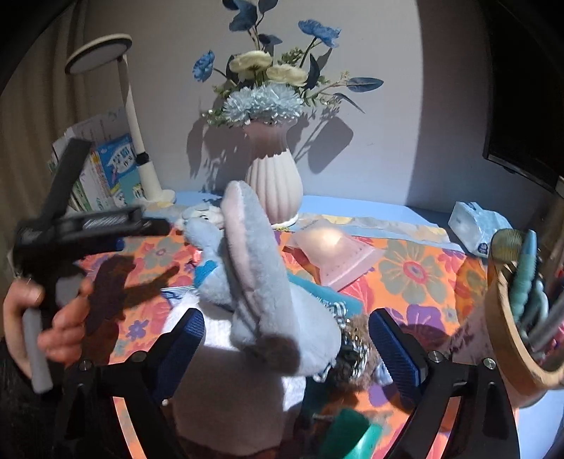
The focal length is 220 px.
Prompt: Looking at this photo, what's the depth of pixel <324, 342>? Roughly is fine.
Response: Estimated at 11 centimeters.

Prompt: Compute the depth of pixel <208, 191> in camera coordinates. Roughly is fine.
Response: Looks like 51 centimeters.

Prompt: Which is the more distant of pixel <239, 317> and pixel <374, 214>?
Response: Pixel <374, 214> is more distant.

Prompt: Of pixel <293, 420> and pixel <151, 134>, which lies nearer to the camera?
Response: Pixel <293, 420> is nearer.

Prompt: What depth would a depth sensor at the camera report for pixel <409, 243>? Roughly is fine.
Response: Somewhere near 28 centimeters.

